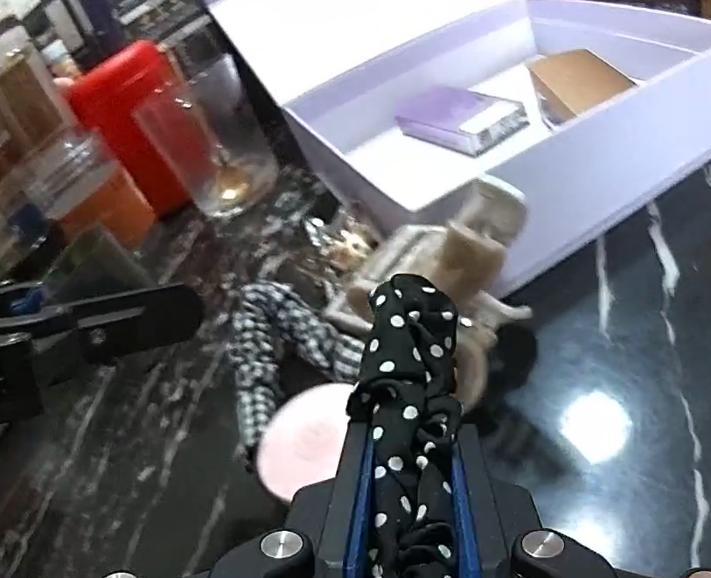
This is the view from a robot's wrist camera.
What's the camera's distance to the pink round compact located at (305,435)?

The pink round compact located at (305,435) sits about 7.3 inches away.

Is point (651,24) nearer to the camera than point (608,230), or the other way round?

Point (608,230), by the look of it.

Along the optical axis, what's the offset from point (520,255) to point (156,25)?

Roughly 10.4 inches.

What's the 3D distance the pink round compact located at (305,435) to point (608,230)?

Approximately 6.3 inches.

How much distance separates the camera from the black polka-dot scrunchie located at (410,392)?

Roughly 4.5 inches from the viewpoint.

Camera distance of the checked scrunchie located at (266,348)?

About 9.3 inches.

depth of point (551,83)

Roughly 10.7 inches from the viewpoint.

